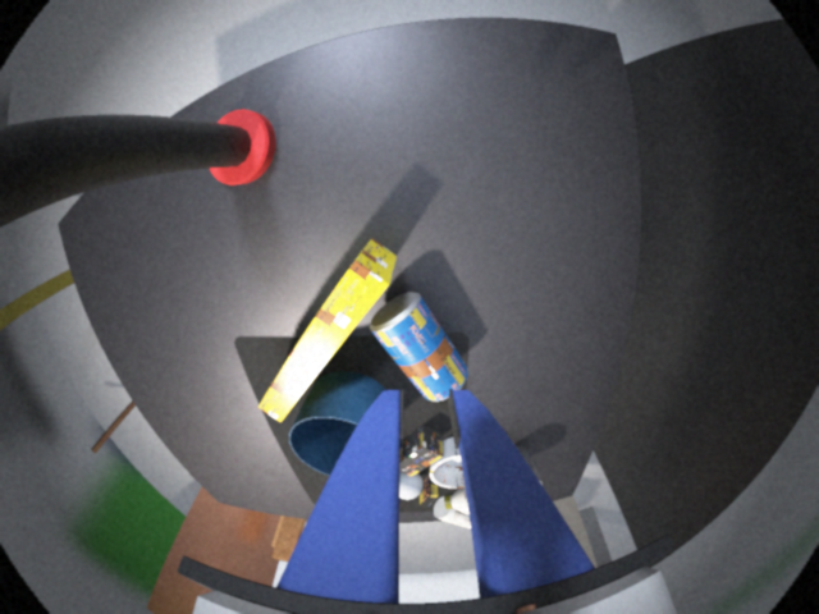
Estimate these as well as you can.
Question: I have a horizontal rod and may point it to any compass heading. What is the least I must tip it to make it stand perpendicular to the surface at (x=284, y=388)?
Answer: Approximately 90 deg.

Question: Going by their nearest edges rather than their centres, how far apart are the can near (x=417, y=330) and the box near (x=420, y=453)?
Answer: Approximately 10.0 centimetres.

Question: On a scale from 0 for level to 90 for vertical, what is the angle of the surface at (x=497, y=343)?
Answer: Approximately 0 deg.

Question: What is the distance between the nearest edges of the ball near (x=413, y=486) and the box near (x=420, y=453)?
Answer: Approximately 3.0 centimetres.

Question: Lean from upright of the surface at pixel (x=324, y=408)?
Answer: Approximately 0 deg.

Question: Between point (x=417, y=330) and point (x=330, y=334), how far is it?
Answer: Approximately 8.8 centimetres.

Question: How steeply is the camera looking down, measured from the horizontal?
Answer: Approximately 65 deg.

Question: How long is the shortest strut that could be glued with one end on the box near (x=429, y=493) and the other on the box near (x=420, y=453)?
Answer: Approximately 7.5 centimetres.

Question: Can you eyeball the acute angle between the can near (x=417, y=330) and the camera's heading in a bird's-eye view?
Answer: Approximately 36 deg.

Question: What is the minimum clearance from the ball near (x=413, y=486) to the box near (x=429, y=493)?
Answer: Approximately 1.1 centimetres.

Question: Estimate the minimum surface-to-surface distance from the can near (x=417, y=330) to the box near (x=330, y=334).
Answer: Approximately 1.9 centimetres.

